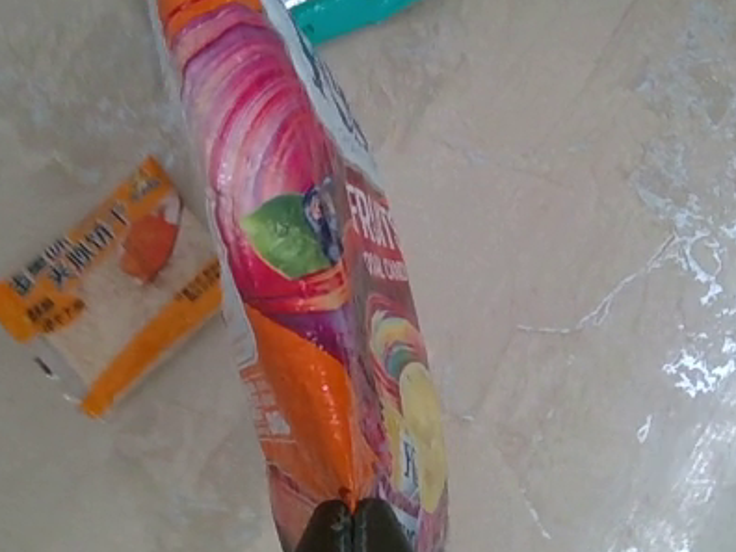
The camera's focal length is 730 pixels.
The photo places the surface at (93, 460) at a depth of 32.1 cm.
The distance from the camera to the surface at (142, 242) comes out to 31.5 cm.
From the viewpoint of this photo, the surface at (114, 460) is 32.1 cm away.
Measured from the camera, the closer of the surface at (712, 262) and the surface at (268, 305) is the surface at (268, 305).
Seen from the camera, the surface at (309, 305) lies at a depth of 9.3 cm.
